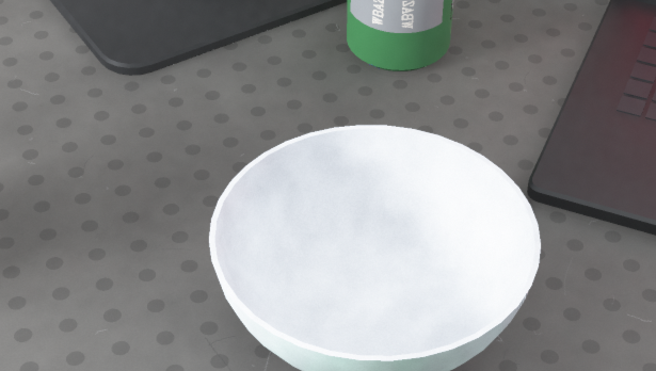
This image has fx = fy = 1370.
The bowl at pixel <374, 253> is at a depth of 794 millimetres.
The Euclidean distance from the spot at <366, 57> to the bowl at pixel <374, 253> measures 180 millimetres.
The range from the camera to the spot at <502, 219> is 757 millimetres.
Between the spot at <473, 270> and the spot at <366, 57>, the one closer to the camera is the spot at <473, 270>.
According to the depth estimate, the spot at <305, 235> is 788 millimetres from the camera.
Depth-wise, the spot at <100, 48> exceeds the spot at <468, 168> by 157 millimetres.
